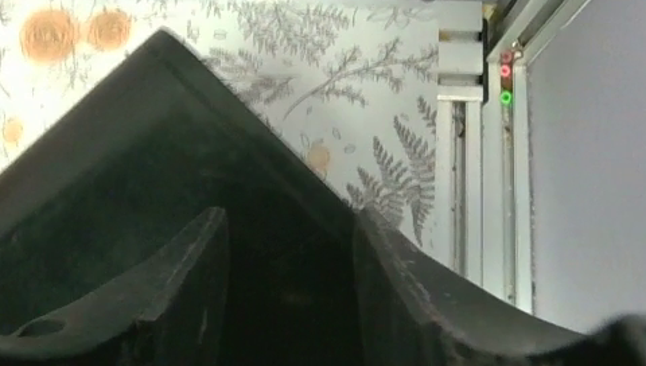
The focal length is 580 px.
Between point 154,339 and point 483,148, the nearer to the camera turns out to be point 154,339.
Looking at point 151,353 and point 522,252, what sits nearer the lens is point 151,353.
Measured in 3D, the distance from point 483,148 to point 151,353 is 331 millimeters.
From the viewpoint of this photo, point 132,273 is 98 millimeters away.
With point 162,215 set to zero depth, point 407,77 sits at 202 millimeters.
